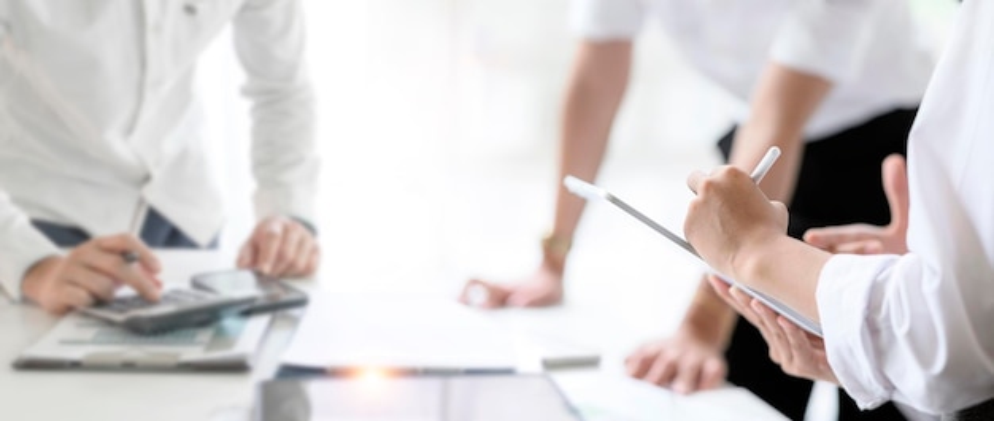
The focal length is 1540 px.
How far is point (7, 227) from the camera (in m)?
1.636
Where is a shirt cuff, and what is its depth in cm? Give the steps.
Position in the image: (853, 324)
Edge pixels: (845, 254), (863, 409)
Apparent size = √((863 − 845)² + (409 − 254)²) = 156 px
Real size ≈ 11.3 cm
Distance from the camera = focal length × real size / apparent size = 1540 × 11.3 / 156 = 111.6 cm
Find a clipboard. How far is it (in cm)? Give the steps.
Position in the image: (146, 348)
Edge pixels: (19, 355), (261, 342)
Apparent size = √((261 − 19)² + (355 − 342)²) = 242 px
Real size ≈ 22.7 cm
Distance from the camera = focal length × real size / apparent size = 1540 × 22.7 / 242 = 144.5 cm
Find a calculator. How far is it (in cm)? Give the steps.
Position in the image: (170, 310)
Edge pixels: (81, 312), (254, 301)
Apparent size = √((254 − 81)² + (312 − 301)²) = 173 px
Real size ≈ 16.9 cm
Distance from the camera = focal length × real size / apparent size = 1540 × 16.9 / 173 = 150.4 cm
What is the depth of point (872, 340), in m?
1.116
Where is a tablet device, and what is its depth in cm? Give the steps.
Position in the image: (680, 242)
Edge pixels: (566, 178), (820, 334)
Apparent size = √((820 − 566)² + (334 − 178)²) = 298 px
Real size ≈ 25.3 cm
Distance from the camera = focal length × real size / apparent size = 1540 × 25.3 / 298 = 130.7 cm
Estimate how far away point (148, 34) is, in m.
1.823
